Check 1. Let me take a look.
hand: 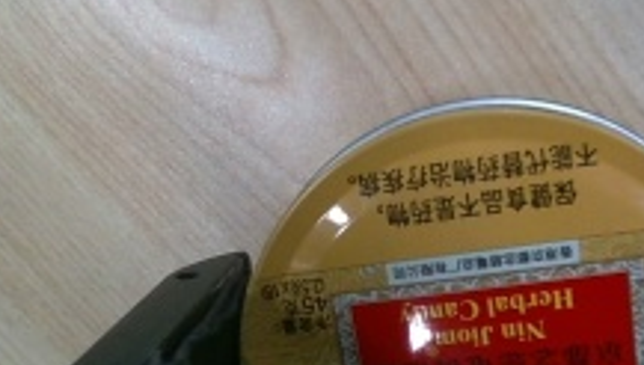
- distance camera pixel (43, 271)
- 12.2 centimetres.
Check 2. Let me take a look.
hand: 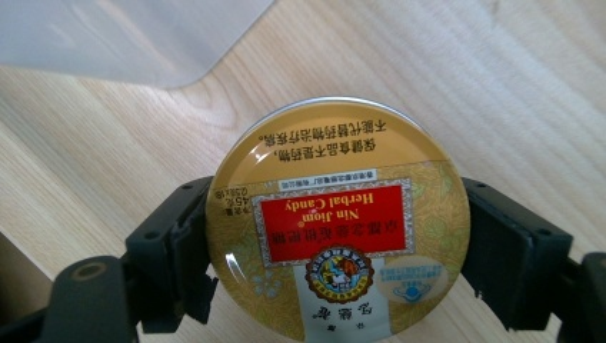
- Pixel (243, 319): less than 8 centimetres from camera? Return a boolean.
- False
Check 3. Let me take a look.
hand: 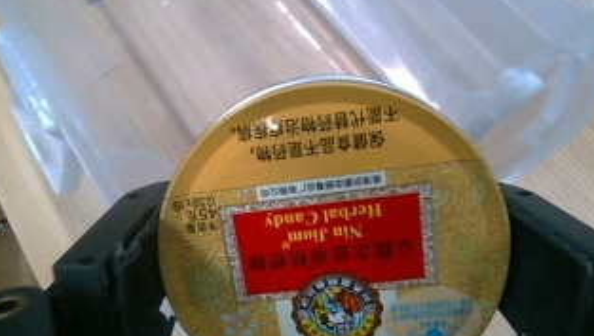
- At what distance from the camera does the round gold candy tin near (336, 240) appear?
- 6.9 centimetres.
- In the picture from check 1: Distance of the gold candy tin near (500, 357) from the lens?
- 6.8 centimetres.
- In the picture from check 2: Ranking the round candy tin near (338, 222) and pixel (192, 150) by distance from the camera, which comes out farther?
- Pixel (192, 150).
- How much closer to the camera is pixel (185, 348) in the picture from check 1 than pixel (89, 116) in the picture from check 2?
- 6.2 centimetres.
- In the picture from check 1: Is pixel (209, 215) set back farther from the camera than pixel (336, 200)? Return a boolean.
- True
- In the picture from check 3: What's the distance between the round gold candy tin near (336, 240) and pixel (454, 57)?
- 24.3 centimetres.
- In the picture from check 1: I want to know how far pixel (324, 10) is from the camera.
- 10.2 centimetres.
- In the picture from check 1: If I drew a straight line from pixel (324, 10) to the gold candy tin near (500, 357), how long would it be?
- 6.0 centimetres.
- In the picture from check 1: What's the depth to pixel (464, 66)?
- 9.8 centimetres.
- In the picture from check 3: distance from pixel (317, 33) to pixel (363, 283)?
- 24.6 centimetres.
